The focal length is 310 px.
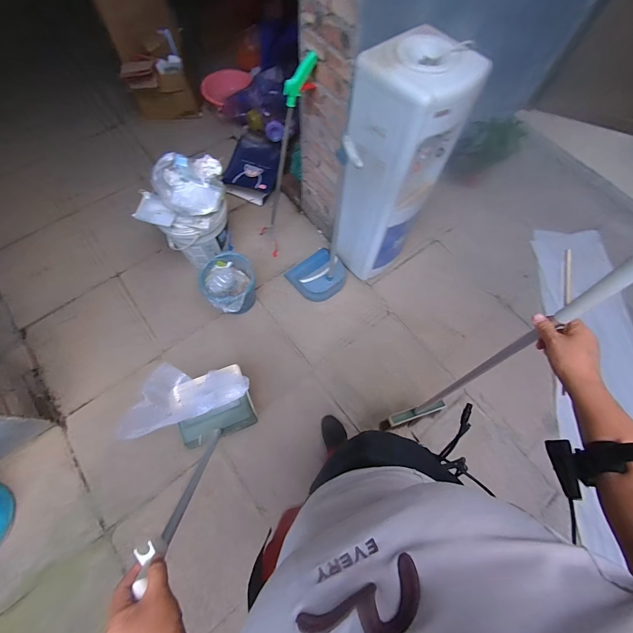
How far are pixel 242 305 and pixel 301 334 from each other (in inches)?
12.63

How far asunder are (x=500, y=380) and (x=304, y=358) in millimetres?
954

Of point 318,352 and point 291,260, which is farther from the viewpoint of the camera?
point 291,260

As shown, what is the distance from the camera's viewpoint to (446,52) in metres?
0.872

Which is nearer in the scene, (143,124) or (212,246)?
(212,246)

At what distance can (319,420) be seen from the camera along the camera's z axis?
4.466 ft

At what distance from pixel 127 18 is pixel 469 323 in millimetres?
2479

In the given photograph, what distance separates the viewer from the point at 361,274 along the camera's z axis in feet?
5.106

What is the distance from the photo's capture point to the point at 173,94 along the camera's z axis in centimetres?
185.5

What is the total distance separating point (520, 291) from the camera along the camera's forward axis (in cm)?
164.1

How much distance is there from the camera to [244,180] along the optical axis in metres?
1.737

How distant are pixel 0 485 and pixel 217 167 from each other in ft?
4.920

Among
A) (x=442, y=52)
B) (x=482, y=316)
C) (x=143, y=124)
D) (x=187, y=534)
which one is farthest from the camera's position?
(x=143, y=124)

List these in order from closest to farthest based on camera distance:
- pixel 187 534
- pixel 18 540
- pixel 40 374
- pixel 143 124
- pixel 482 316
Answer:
pixel 187 534, pixel 18 540, pixel 40 374, pixel 482 316, pixel 143 124

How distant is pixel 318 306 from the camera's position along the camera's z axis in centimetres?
156.5

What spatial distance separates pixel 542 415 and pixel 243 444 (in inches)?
52.85

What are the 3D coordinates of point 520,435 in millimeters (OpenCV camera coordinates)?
(921, 539, 1396)

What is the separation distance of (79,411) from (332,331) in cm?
115.8

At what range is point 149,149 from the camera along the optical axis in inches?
76.89

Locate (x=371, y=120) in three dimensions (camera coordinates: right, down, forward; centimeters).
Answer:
(17.1, -61.0, 96.3)

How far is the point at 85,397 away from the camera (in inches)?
52.76

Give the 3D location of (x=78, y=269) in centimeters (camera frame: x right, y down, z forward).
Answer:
(-129.0, -25.4, 167.7)

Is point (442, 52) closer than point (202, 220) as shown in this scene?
Yes
